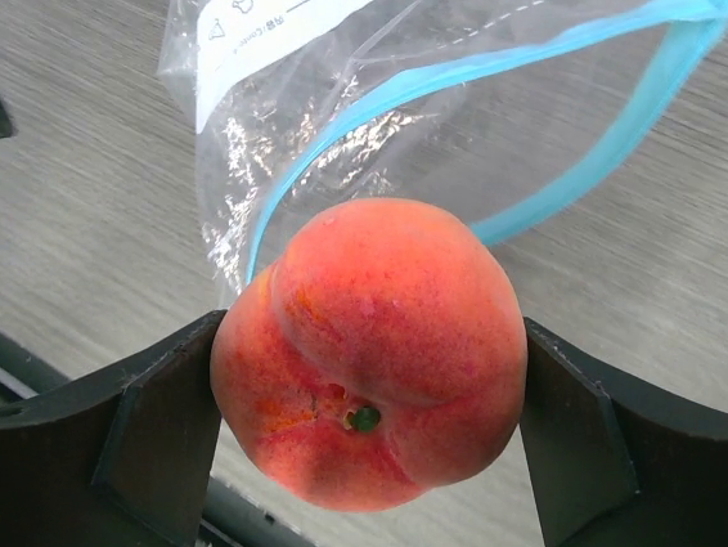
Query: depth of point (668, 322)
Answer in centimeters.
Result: 22.5 cm.
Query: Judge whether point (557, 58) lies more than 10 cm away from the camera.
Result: Yes.
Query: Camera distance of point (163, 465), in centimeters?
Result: 10.0 cm.
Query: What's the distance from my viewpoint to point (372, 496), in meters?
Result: 0.115 m.
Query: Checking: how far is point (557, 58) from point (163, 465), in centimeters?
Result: 22.6 cm.
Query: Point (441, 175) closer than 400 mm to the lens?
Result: Yes.
